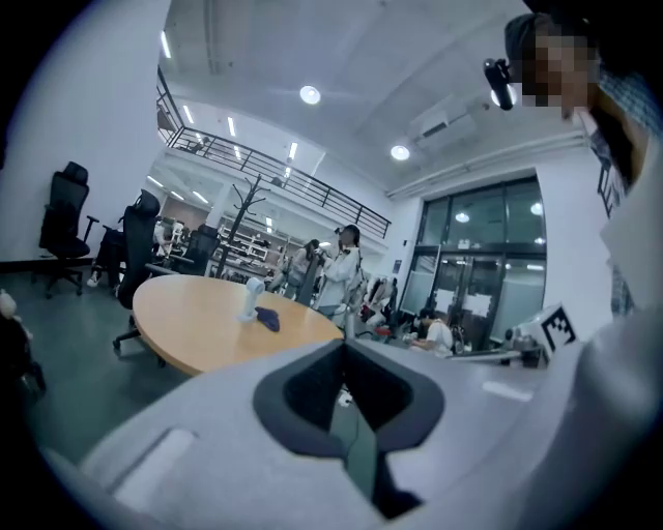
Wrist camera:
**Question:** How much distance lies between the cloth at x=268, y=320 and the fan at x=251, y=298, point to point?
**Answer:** 0.11 m.

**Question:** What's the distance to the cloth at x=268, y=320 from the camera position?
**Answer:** 0.58 m.

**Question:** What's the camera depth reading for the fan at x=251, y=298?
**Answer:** 0.55 m.

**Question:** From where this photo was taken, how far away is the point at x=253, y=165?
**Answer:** 3.45 m.

